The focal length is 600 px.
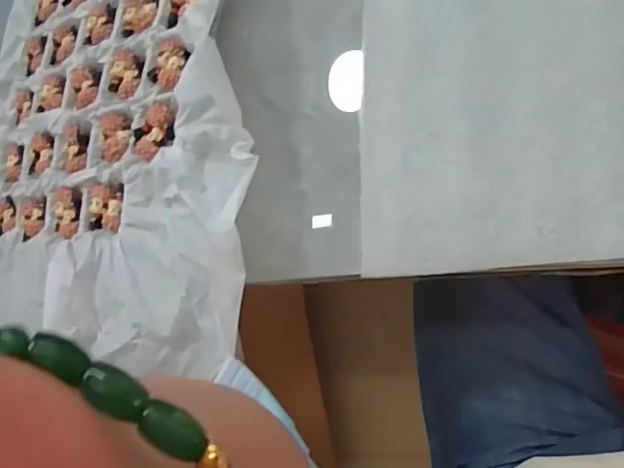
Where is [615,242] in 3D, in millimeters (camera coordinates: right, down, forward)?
(150, 2, 270)

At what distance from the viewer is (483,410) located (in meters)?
0.441

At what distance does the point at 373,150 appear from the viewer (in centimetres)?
33.5

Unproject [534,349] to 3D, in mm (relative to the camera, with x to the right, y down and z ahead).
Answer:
(178, 94, 448)

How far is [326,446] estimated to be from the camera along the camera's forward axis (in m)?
1.113

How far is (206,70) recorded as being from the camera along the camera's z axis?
0.355 m

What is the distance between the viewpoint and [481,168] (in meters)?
0.304

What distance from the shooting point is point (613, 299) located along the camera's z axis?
24.01 inches

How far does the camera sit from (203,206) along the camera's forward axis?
0.354 metres

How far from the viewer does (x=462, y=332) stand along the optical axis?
468mm

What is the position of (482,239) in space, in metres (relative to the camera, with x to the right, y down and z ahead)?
(0.089, 0.003, 0.301)

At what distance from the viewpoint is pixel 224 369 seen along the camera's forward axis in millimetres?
273
